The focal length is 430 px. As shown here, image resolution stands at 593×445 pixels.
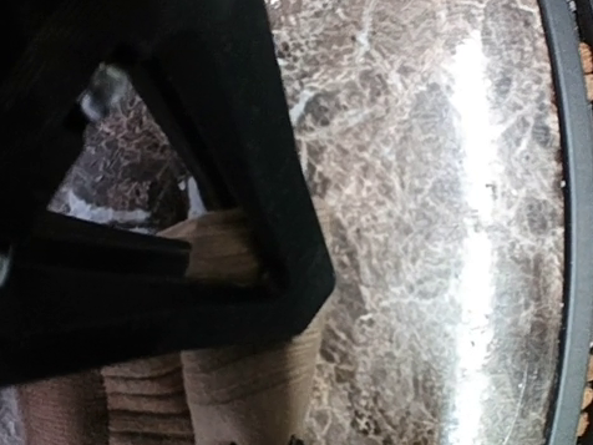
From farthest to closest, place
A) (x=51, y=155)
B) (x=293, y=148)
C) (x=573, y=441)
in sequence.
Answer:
(x=573, y=441) → (x=293, y=148) → (x=51, y=155)

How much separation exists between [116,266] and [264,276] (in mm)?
28

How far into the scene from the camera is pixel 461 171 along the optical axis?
100mm

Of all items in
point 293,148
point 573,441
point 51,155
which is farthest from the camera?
point 573,441

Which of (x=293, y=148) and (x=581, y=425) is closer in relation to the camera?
(x=293, y=148)

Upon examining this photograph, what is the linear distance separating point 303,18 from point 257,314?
7.9 centimetres

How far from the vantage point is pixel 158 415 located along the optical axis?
0.334ft

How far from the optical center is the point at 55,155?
0.115 feet

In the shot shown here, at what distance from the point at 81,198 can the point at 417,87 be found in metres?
0.10

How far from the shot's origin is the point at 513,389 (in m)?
0.10

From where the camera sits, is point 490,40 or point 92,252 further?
point 490,40

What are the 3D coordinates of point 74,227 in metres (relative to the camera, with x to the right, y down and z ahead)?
(-0.042, 0.001, 0.074)

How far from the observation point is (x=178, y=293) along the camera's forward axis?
61 millimetres

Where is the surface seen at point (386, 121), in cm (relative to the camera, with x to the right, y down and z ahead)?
(2.3, -2.5, 10.3)

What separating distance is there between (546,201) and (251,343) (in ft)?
0.26

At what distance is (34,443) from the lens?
0.10 m

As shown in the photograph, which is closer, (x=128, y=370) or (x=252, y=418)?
(x=252, y=418)

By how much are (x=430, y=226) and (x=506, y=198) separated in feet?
0.07

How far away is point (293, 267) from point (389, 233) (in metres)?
0.04

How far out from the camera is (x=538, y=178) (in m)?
0.10

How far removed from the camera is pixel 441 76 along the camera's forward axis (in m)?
0.10

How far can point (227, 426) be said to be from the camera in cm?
7.8

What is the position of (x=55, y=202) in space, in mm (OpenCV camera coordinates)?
(-73, -6, 116)
